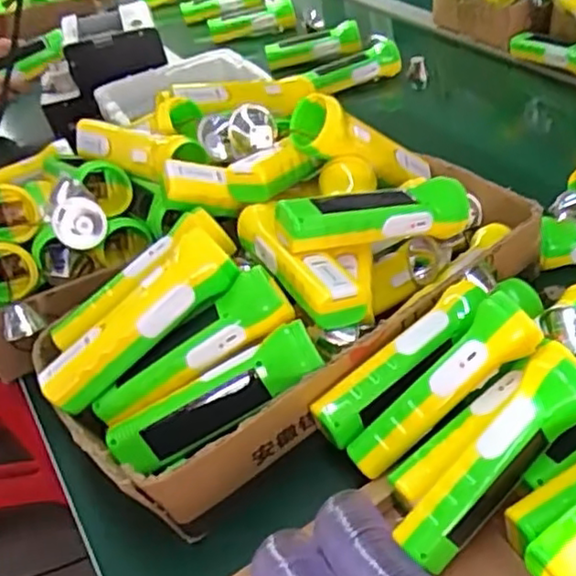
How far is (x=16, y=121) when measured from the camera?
3.611 feet

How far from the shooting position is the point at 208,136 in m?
0.69

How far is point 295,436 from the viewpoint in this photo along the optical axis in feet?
1.60

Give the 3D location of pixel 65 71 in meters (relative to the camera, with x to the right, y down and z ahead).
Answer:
(-0.290, -0.286, 0.992)

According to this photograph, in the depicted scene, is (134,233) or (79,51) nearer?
(134,233)

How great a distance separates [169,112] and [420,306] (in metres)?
0.35

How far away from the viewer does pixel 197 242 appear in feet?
1.68

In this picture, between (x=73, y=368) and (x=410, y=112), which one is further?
(x=410, y=112)

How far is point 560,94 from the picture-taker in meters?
1.04

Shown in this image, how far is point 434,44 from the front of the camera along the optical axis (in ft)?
4.09

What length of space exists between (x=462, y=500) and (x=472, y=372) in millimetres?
96

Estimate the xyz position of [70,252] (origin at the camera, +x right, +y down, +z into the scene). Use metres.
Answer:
(-0.189, -0.028, 0.639)

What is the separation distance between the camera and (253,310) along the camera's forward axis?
517mm

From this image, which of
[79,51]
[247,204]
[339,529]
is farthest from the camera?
[79,51]

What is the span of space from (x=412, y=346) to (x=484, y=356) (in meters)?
0.06

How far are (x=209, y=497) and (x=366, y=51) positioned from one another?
83.5cm

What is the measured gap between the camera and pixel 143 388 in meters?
0.51

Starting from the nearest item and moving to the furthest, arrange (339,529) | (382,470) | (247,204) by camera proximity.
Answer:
(339,529) → (382,470) → (247,204)

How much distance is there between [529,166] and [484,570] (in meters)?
0.83

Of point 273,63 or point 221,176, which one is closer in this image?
point 221,176

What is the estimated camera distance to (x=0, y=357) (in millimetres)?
640

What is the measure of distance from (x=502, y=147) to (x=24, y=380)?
0.82 metres

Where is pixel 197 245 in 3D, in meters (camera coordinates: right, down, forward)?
(-0.063, -0.029, 0.511)
